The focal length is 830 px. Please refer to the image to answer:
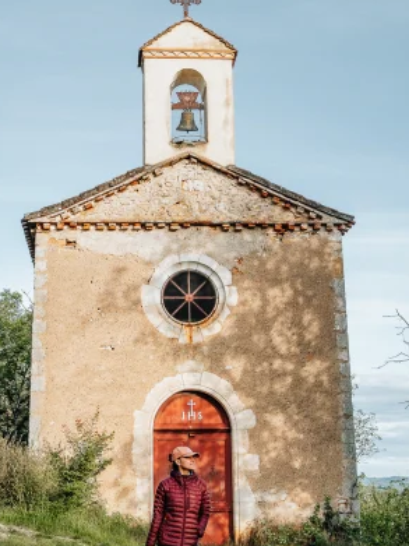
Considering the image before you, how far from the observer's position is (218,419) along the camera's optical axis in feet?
49.1

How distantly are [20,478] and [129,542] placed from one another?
7.02 feet

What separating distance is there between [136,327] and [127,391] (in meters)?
1.16

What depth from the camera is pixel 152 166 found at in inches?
621

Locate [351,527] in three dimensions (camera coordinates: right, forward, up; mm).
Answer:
(2460, 14307, -4275)

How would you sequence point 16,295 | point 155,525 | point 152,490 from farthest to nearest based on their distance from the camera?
1. point 16,295
2. point 152,490
3. point 155,525

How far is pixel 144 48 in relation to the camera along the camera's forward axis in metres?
16.6

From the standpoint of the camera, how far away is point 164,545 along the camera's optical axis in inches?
291

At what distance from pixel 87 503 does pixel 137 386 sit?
2.23m

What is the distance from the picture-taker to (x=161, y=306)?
15.2m

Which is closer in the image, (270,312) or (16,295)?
(270,312)

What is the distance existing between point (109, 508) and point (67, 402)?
6.36 feet

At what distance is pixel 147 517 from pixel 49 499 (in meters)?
1.82

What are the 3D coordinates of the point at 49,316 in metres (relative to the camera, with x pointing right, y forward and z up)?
(-2.81, 14.91, -0.78)

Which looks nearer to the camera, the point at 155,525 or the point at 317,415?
the point at 155,525

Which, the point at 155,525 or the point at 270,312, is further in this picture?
the point at 270,312

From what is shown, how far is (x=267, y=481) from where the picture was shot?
1471 cm

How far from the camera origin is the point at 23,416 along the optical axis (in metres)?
19.5

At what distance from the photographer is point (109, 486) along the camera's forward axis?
47.1 ft

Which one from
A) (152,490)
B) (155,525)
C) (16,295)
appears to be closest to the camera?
(155,525)

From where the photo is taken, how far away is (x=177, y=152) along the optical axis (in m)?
16.3

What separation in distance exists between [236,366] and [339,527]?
10.5 feet

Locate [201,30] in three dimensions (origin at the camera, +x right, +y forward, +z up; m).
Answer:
(-0.06, 17.07, 5.07)
